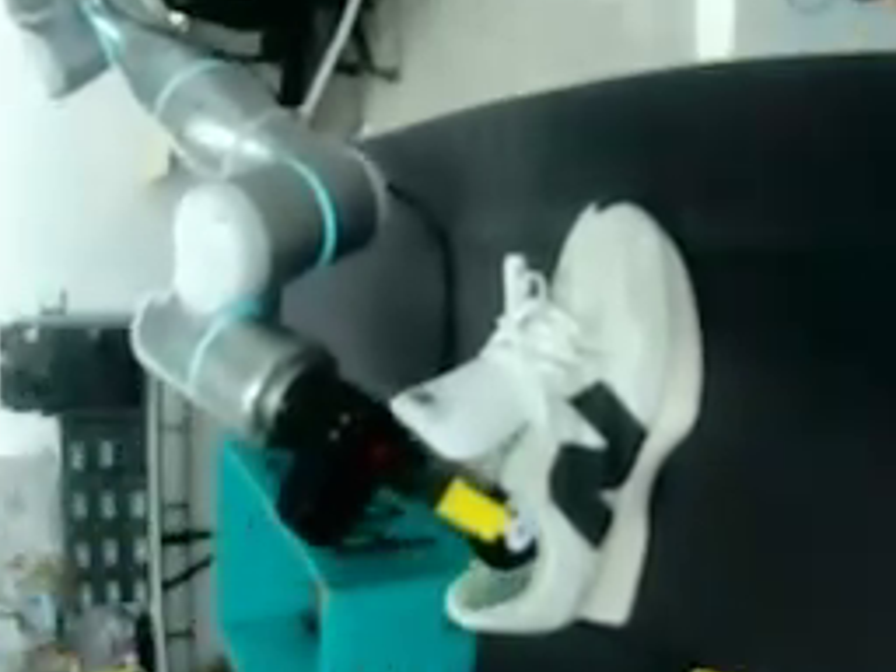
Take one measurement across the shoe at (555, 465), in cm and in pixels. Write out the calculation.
Actual span ≈ 22.3 cm
Edge pixels: (537, 275), (570, 620)
Apparent span = √((570 - 537)² + (620 - 275)²) = 347 px
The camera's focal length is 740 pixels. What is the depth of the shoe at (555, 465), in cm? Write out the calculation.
Distance = focal length × actual span / apparent span = 740 × 22.3 / 347 = 47.6 cm
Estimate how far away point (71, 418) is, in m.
2.75
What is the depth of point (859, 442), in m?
0.34
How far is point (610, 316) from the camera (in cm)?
43.5
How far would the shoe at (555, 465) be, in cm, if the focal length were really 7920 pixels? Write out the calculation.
Distance = focal length × actual span / apparent span = 7920 × 22.3 / 347 = 509.0 cm
